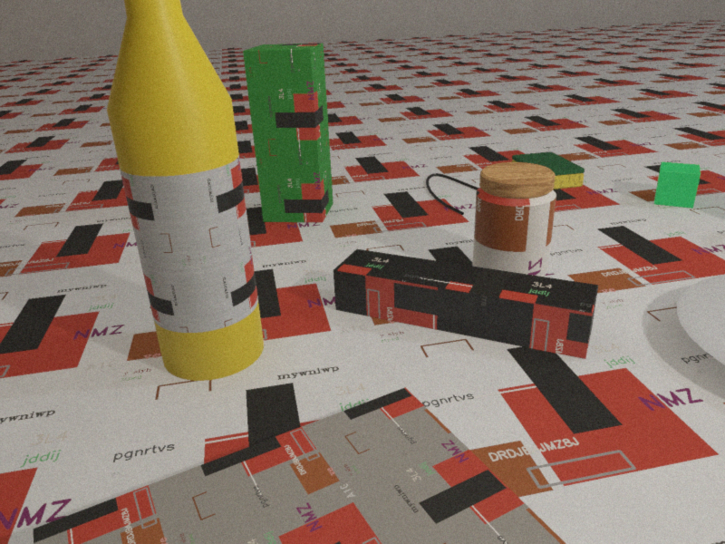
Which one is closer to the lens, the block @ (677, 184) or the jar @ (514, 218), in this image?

jar

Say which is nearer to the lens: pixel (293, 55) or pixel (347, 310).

pixel (347, 310)

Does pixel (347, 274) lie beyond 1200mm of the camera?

No.

